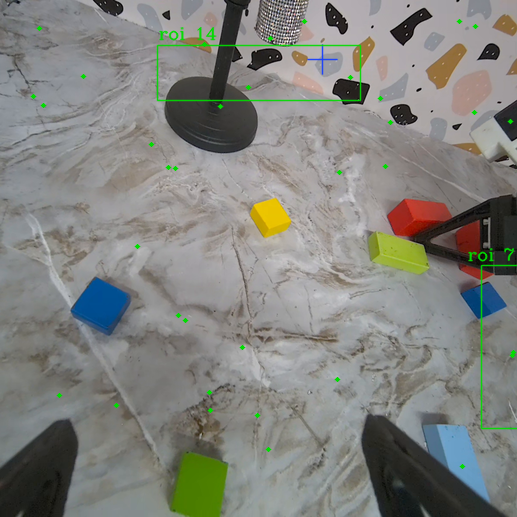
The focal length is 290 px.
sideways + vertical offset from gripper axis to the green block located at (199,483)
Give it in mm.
12mm to the left and 101mm down

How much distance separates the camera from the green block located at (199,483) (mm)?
approximately 178mm

